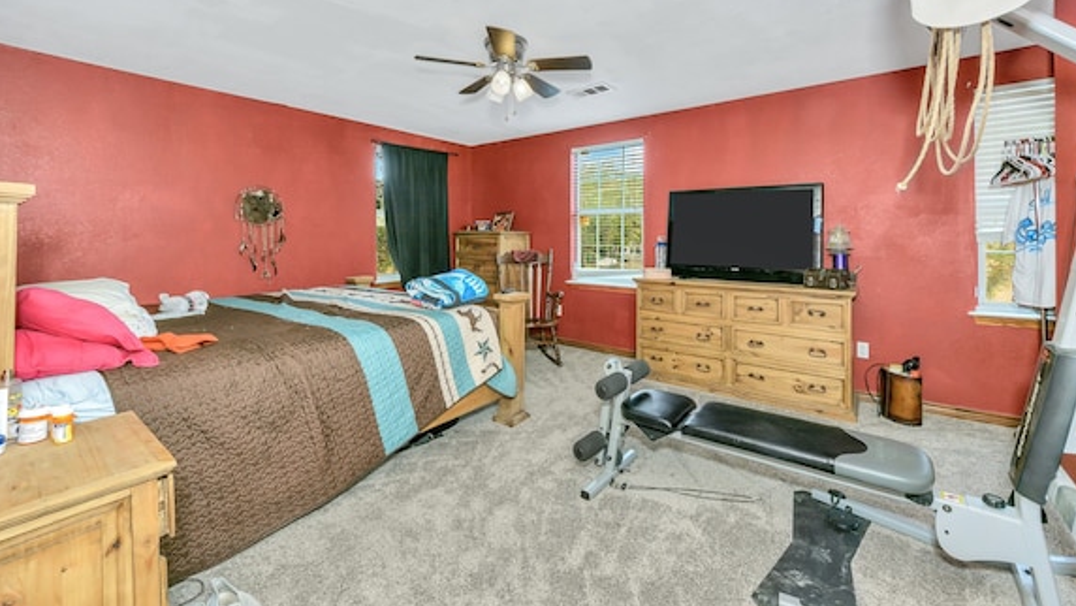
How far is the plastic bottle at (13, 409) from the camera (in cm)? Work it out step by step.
Edges: (10, 370), (15, 439)
Physical size ≈ 17.8 cm
Size in pixels = √((15 − 10)² + (439 − 370)²) = 69 px
Focal length ≈ 460 px
Distance from the camera = focal length × physical size / size in pixels = 460 × 17.8 / 69 = 118.7 cm
